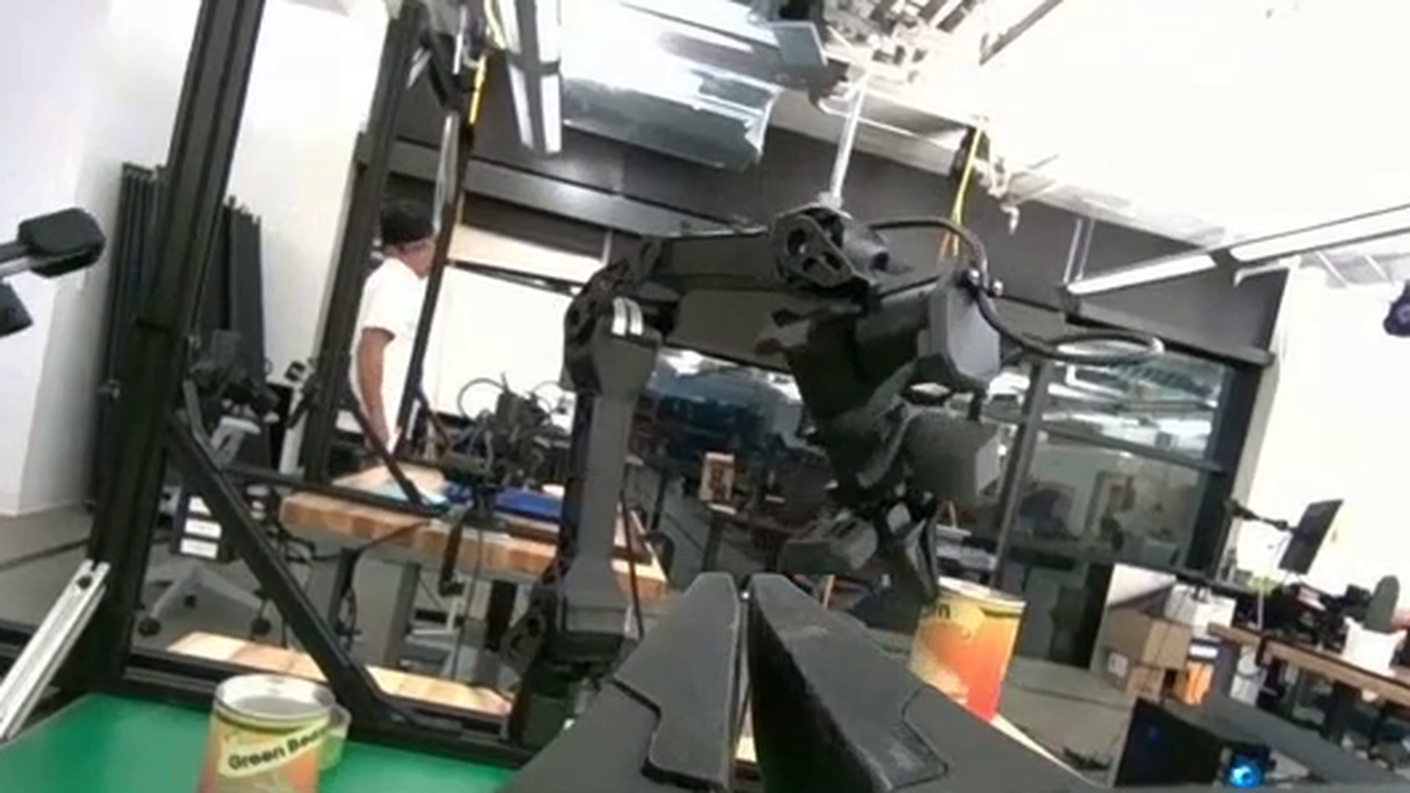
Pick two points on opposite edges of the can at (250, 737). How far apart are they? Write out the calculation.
Real size ≈ 5.9 cm
Opposite edges: (211, 730), (321, 750)
Size in pixels = √((321 - 211)² + (750 - 730)²) = 112 px
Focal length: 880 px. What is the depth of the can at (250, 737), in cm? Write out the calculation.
Depth = focal length · real size / size in pixels = 880 · 5.9 / 112 = 46.4 cm
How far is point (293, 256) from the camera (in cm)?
182.6
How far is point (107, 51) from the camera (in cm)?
235.3
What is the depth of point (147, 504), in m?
0.660
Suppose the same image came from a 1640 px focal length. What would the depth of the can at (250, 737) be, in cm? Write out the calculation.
Depth = focal length · real size / size in pixels = 1640 · 5.9 / 112 = 86.4 cm
